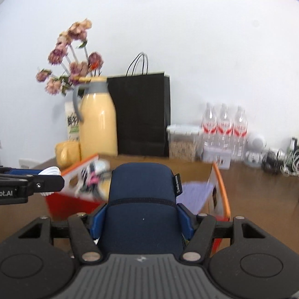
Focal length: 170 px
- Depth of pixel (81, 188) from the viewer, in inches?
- roughly 12.6 in
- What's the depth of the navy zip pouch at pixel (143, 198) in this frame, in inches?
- roughly 5.0 in
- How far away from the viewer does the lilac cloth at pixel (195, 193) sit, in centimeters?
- roughly 28.0 cm
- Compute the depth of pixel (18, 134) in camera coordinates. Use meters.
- roughly 1.074 m
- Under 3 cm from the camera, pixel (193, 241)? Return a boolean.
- false
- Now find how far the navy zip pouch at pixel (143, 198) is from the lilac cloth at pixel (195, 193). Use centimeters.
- roughly 17.9 cm
